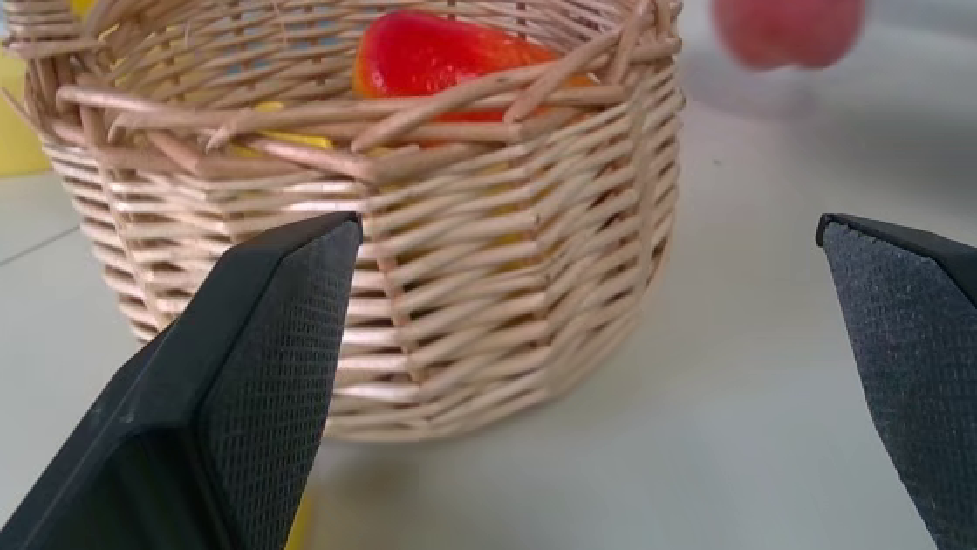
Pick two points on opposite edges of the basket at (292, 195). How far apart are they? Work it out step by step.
Real span: about 16.9 cm
Endpoints: (84, 229), (677, 133)
Span in pixels = sqrt((677 - 84)^2 + (229 - 133)^2) = 601 px
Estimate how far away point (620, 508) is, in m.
0.181
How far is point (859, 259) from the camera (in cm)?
9.2
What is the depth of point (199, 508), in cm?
6.1
